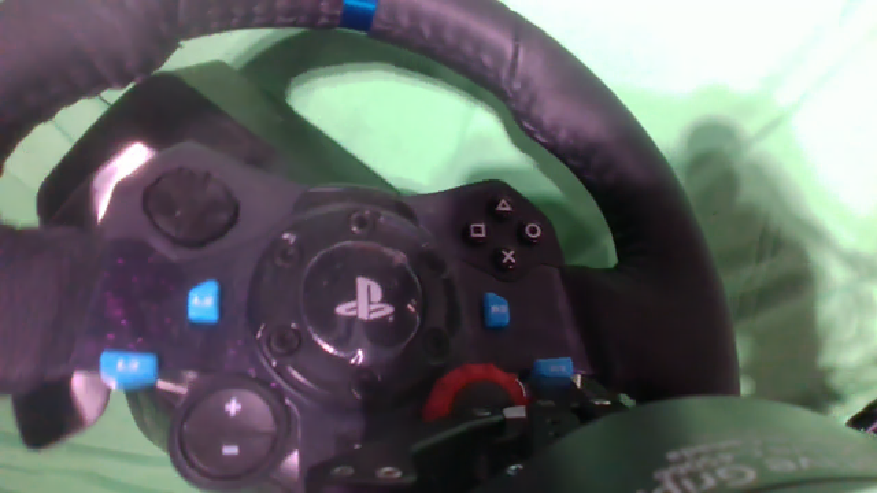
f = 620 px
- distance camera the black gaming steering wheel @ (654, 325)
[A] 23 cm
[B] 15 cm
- A
